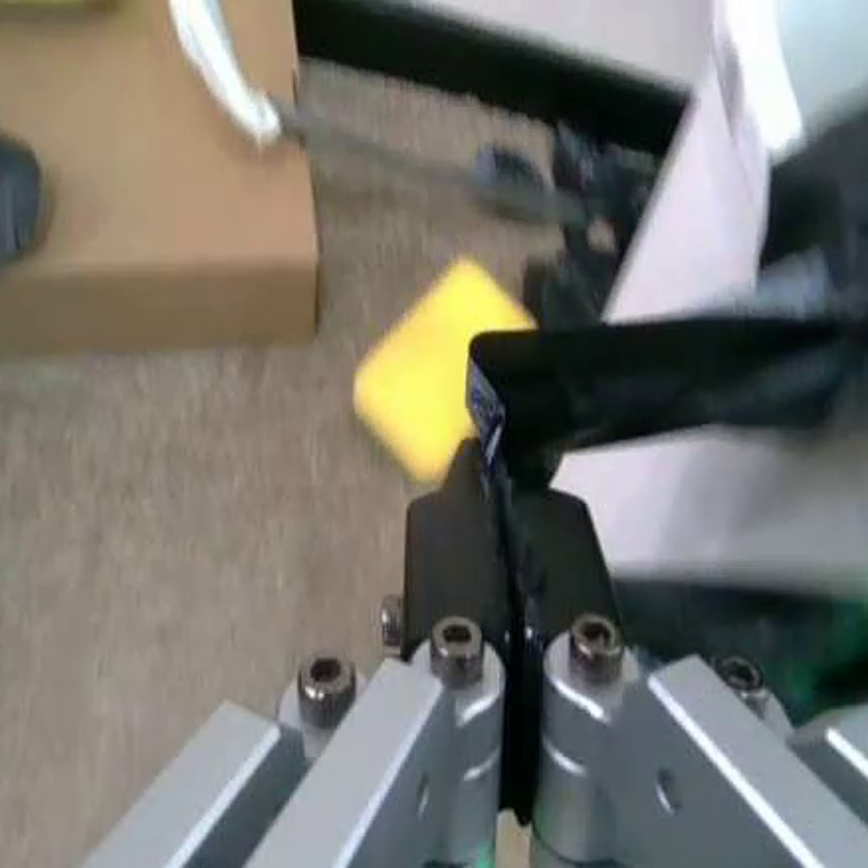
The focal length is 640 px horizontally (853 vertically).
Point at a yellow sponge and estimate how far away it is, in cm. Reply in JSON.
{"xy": [413, 381], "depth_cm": 37.9}
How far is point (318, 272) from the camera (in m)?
0.363
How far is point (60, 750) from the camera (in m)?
0.295
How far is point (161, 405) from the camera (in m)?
0.366
